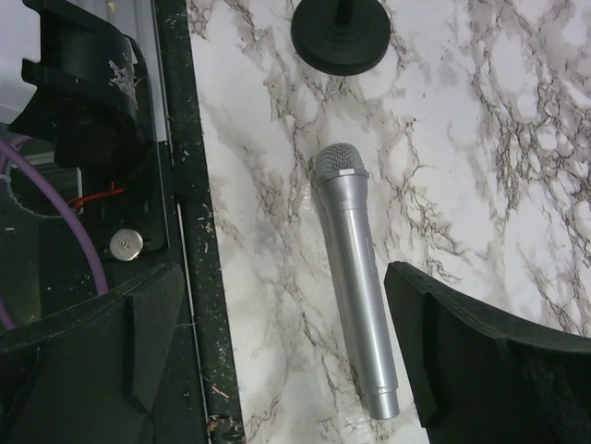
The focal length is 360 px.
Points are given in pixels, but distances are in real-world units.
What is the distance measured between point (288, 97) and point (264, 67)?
0.045 metres

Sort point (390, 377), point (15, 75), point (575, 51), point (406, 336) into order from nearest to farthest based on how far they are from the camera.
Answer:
1. point (406, 336)
2. point (15, 75)
3. point (390, 377)
4. point (575, 51)

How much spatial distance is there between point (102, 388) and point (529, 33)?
0.530 metres

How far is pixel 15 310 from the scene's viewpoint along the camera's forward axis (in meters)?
0.311

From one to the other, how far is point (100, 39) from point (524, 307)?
1.348 feet

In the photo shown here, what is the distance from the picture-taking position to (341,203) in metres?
0.313

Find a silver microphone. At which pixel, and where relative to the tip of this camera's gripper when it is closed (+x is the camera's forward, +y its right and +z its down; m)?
(355,277), offset (0.155, 0.055, 0.026)

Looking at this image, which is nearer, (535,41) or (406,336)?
(406,336)

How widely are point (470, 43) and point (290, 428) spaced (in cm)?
44.3

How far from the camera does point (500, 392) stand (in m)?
0.067

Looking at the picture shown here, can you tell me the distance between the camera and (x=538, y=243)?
35.5cm

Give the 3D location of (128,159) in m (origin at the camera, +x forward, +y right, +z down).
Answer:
(0.317, -0.149, -0.057)

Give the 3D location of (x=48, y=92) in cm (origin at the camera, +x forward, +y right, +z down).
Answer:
(20.8, -14.5, -7.7)

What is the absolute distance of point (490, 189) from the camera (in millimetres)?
367

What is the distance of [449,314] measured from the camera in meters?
0.089

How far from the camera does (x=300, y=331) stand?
0.322 m

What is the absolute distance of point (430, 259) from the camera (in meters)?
0.345

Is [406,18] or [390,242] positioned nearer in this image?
[390,242]
